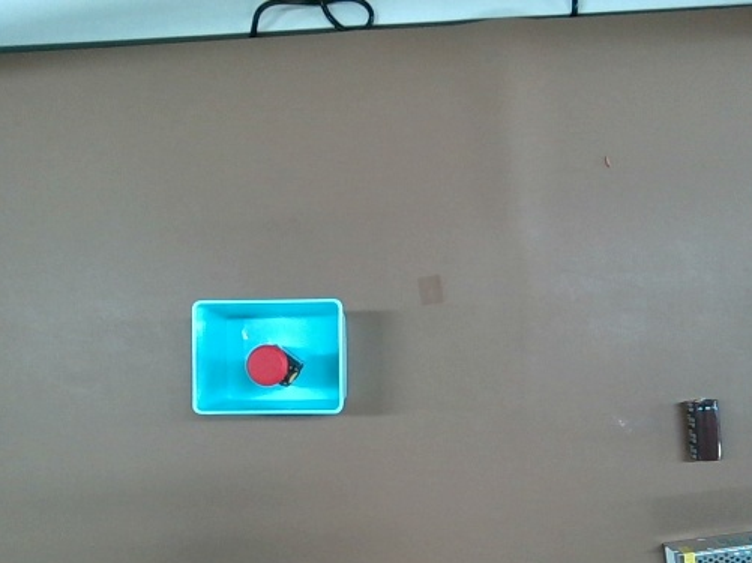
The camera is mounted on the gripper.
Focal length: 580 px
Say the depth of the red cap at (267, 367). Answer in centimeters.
53.7 cm
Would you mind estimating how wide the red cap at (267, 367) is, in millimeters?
39 mm
